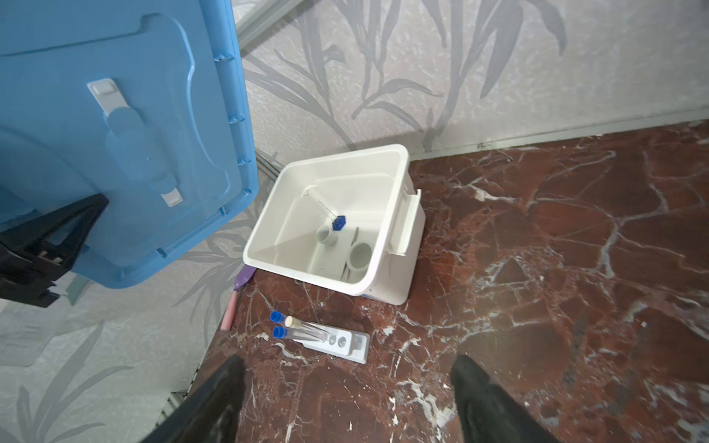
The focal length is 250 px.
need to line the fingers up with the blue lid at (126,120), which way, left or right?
left
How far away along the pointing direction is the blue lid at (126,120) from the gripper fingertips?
7.9 in
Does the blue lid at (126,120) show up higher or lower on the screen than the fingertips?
higher
